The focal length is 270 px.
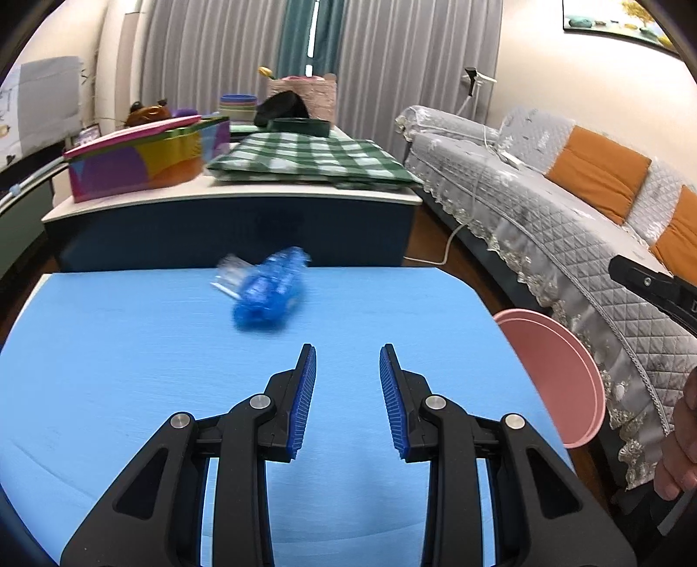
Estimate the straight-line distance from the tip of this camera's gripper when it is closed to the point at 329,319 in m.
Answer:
0.143

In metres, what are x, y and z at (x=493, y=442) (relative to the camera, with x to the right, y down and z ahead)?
(0.042, 0.046, 0.060)

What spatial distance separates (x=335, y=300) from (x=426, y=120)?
1573 mm

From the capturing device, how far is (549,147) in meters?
1.077

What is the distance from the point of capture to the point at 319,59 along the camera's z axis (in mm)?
1441

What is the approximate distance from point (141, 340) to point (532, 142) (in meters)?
1.913

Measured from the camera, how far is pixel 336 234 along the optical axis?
317 mm

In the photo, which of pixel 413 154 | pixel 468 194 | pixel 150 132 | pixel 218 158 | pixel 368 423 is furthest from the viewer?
pixel 413 154

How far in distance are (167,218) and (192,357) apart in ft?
0.561

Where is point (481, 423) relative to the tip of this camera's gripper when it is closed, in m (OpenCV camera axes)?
(0.041, 0.008, -0.063)

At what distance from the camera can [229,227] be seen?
0.936ft

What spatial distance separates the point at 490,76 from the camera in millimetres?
1557

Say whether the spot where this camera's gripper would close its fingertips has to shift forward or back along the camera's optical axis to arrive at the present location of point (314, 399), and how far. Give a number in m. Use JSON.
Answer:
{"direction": "forward", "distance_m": 0.072}

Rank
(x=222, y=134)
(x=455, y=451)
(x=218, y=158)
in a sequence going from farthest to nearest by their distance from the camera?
(x=222, y=134) > (x=218, y=158) > (x=455, y=451)

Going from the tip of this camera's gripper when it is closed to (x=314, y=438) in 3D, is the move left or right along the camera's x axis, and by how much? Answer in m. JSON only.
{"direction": "left", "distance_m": 0.025}

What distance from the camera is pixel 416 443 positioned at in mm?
62

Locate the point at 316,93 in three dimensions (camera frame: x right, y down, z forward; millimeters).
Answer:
(-96, -564, 646)

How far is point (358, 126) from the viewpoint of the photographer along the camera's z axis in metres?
1.837

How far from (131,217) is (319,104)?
2.111 ft

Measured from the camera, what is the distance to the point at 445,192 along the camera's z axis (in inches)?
44.65

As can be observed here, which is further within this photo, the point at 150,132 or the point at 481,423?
the point at 150,132

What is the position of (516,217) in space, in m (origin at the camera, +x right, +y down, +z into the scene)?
(0.531, -0.211, 0.714)

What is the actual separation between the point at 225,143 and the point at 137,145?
0.675ft

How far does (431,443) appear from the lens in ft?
0.202

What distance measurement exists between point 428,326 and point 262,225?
0.219 metres

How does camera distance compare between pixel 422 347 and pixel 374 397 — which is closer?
pixel 374 397

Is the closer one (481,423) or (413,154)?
(481,423)
